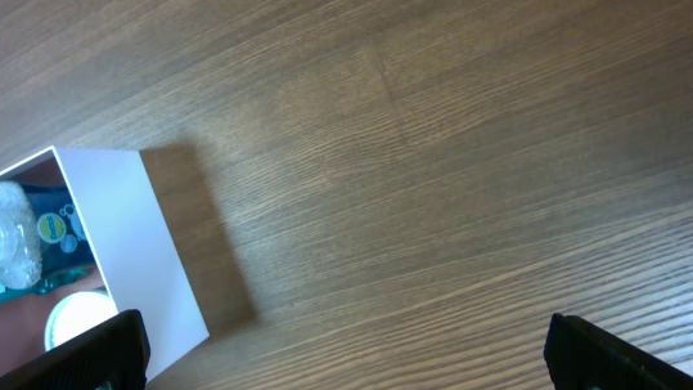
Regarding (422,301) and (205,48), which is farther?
(205,48)

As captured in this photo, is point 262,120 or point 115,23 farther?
point 115,23

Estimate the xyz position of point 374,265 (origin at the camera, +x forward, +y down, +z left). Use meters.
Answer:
(0.361, 0.060, -0.025)

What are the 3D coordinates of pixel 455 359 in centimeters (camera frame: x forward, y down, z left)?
(35.1, 13.8, -9.2)

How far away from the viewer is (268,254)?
380 millimetres

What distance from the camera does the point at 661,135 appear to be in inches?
12.13

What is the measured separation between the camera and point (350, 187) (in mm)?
361

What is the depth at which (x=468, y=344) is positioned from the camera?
0.348 metres

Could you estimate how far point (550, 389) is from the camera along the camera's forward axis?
337 millimetres

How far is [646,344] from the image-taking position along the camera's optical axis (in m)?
0.320

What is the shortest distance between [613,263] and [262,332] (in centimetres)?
30.1

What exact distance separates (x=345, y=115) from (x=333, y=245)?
4.45 inches

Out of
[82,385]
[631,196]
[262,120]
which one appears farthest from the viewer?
[262,120]

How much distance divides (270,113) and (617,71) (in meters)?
0.285

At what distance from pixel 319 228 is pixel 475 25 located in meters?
0.214

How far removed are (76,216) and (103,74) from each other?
0.147 meters

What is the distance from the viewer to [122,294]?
1.046ft

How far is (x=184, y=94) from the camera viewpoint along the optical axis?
1.276ft

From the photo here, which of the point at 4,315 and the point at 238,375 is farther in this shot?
the point at 4,315

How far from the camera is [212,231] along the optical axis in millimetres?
390

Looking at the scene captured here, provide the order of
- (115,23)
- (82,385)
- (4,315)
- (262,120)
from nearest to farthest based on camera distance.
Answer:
(82,385), (262,120), (115,23), (4,315)

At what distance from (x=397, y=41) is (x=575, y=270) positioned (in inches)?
9.25

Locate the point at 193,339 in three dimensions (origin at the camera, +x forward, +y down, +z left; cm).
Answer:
(37.5, 12.7, 13.5)
